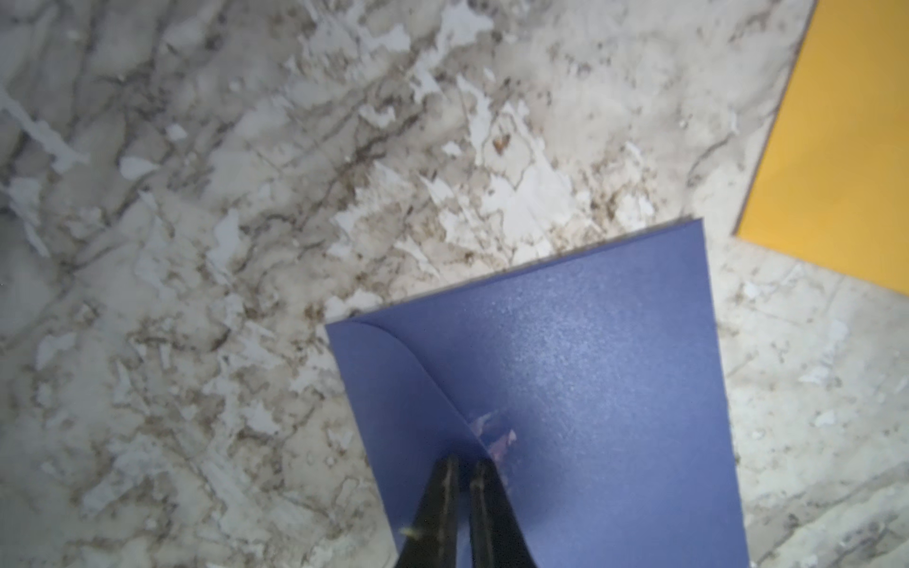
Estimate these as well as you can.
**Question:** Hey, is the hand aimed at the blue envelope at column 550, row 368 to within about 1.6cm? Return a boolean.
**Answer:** False

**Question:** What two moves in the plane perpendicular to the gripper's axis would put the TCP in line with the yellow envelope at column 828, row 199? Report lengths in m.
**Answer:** Right by 0.104m, up by 0.069m

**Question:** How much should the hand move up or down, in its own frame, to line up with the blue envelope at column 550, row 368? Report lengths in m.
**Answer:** Up by 0.026m

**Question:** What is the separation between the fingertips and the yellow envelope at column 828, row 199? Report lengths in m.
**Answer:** 0.128m

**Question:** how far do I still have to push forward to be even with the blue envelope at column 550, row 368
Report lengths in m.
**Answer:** 0.012m

